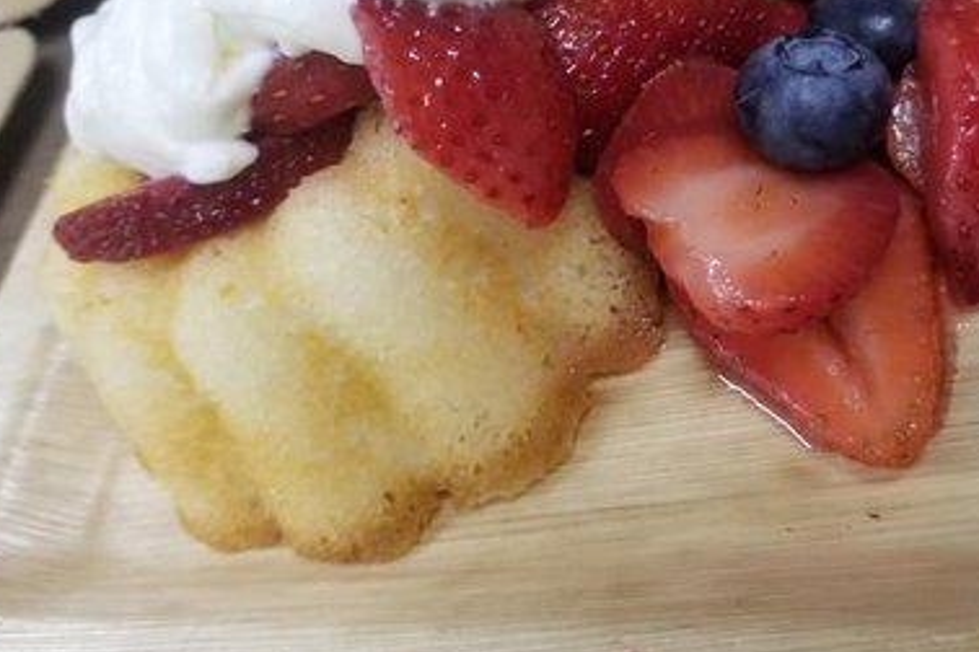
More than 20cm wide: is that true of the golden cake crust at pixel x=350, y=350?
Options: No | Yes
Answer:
No
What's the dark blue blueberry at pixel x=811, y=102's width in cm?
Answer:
1.6cm
